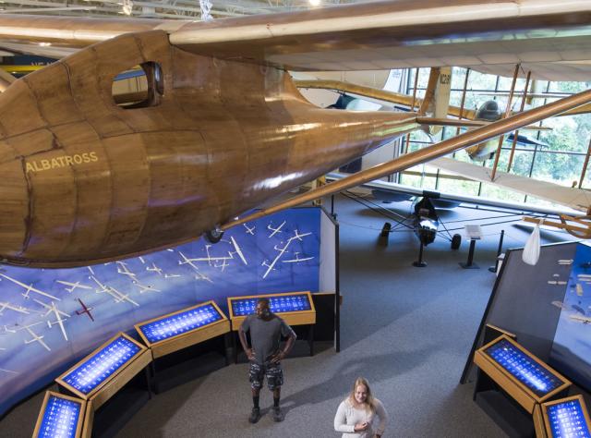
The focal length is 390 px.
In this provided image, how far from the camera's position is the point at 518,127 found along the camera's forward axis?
207 centimetres

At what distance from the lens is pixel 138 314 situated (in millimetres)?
4945

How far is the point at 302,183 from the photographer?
2113 mm

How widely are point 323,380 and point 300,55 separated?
4145 millimetres

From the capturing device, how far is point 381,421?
114 inches

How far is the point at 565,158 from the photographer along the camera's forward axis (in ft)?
42.8

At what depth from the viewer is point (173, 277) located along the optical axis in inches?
199

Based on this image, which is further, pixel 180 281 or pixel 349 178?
pixel 180 281

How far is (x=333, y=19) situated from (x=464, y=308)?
642cm

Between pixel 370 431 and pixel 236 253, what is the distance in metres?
2.92

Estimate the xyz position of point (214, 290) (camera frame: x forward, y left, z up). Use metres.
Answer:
(5.33, 1.11, -0.98)

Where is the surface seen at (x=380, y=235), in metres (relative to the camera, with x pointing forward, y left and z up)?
(10.08, -2.22, -0.42)

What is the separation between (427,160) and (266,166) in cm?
109

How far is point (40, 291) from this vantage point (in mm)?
4145

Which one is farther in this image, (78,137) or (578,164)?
(578,164)

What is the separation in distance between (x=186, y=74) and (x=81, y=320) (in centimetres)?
419

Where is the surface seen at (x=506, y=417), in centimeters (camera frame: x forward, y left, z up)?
(416, -226, -212)

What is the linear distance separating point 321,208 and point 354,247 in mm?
4255

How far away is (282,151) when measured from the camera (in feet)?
5.40

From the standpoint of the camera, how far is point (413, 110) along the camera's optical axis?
704 centimetres

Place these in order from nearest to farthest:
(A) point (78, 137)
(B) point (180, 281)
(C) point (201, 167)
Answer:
(A) point (78, 137) < (C) point (201, 167) < (B) point (180, 281)

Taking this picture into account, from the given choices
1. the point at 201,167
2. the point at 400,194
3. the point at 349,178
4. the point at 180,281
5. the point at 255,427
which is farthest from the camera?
the point at 400,194

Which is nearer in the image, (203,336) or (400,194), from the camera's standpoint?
(203,336)
